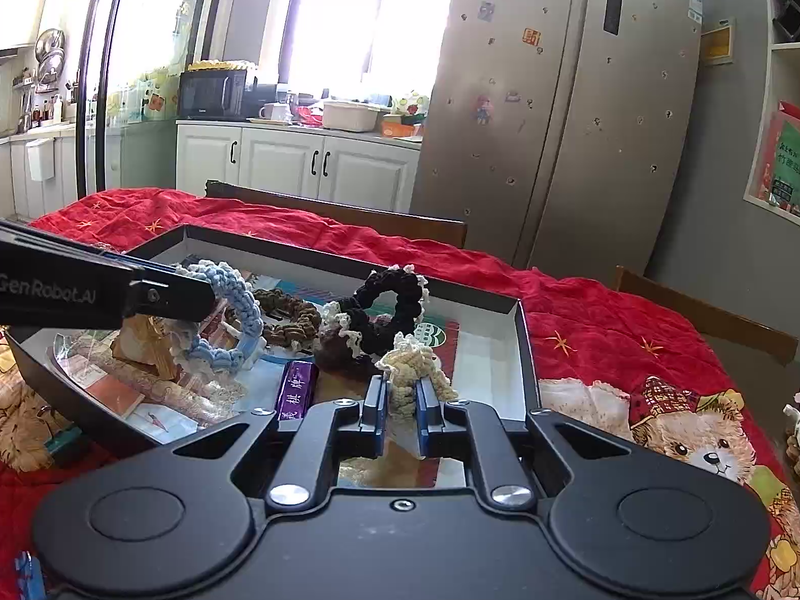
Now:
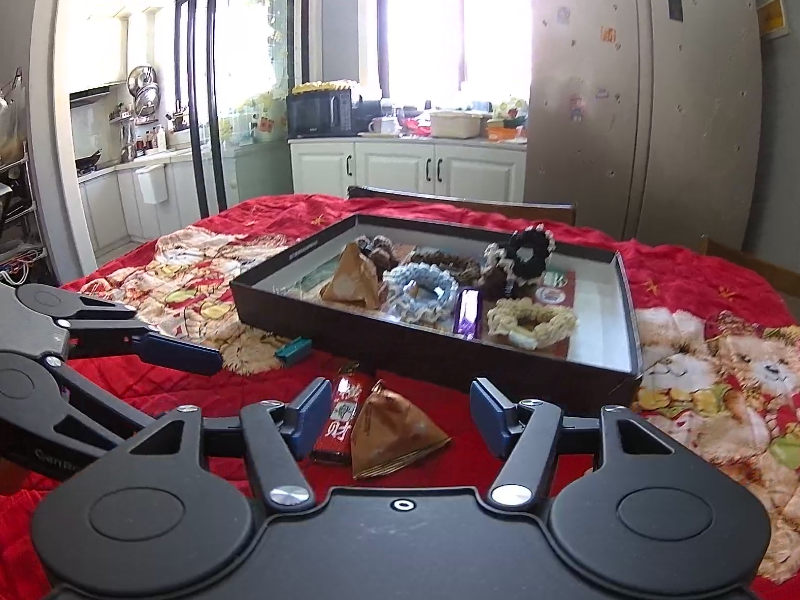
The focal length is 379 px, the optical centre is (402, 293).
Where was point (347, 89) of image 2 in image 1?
[244, 70]
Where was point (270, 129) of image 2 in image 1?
[160, 107]
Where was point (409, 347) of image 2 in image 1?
hidden
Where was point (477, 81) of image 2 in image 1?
[381, 73]
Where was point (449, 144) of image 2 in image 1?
[340, 137]
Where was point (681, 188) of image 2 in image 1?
[587, 203]
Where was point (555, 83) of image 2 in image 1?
[462, 82]
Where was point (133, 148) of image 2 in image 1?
[29, 118]
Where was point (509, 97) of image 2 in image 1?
[411, 93]
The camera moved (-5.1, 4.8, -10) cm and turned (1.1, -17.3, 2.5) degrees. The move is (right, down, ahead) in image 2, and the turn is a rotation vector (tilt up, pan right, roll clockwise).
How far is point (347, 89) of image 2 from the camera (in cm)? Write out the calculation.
Match in image 1: (244, 70)
Lens distortion: too large to triangulate
Estimated depth: about 177.9 cm
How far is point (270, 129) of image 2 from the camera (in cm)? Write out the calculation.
Match in image 1: (160, 107)
Lens distortion: too large to triangulate
Estimated depth: about 201.7 cm
